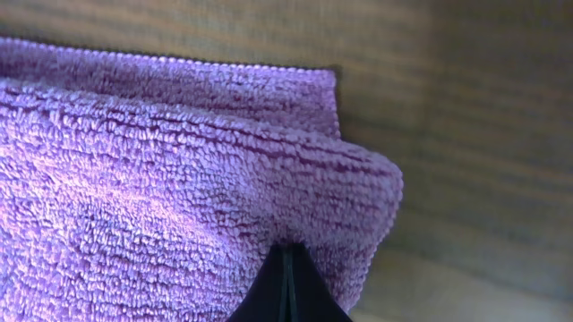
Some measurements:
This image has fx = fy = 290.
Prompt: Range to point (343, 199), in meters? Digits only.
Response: 0.088

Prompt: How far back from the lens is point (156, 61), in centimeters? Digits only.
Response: 9.4

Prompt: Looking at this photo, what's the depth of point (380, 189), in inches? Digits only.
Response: 3.4

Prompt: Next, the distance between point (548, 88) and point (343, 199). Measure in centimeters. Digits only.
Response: 7.1

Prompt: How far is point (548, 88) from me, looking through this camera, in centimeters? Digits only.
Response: 8.8

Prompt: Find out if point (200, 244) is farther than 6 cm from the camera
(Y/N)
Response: Y

